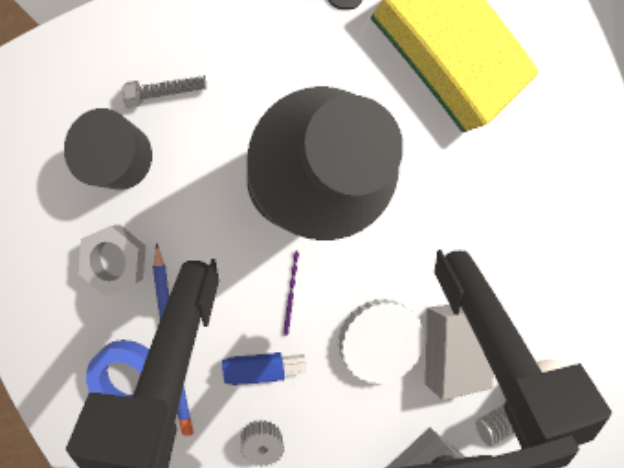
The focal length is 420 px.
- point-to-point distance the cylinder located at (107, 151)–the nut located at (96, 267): 79 mm.
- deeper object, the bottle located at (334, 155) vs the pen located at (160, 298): The pen.
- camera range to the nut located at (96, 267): 241 mm.
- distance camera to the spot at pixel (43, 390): 249 mm.
